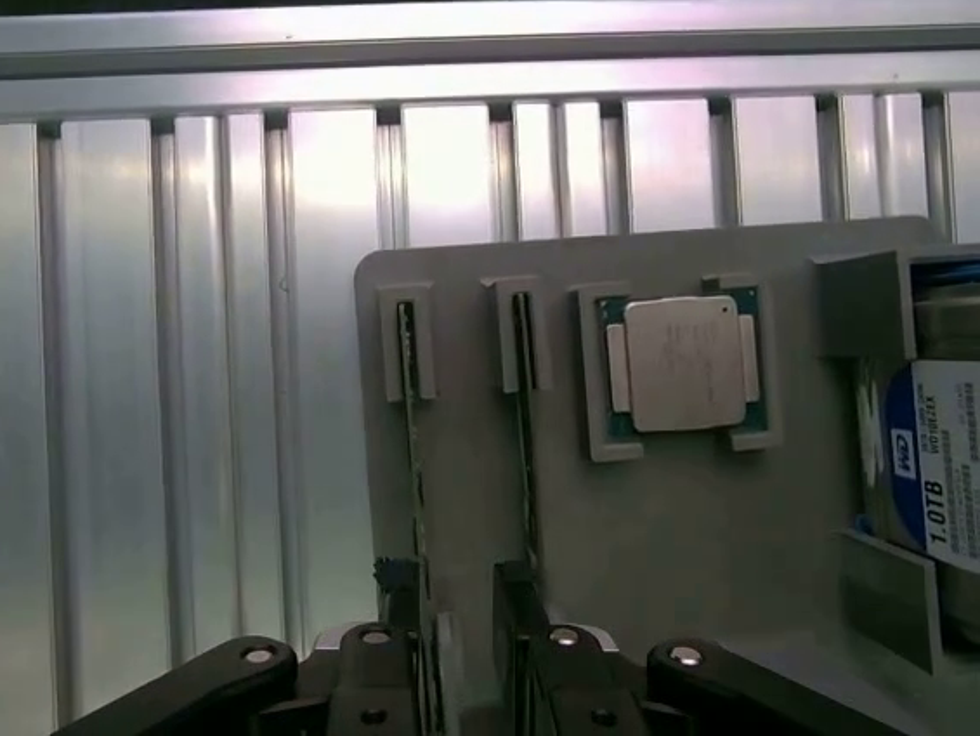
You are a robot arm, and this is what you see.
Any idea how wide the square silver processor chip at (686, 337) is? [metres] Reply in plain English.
The square silver processor chip at (686, 337) has a width of 0.037 m.
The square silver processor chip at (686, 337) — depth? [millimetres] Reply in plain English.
The square silver processor chip at (686, 337) is at a depth of 221 mm.
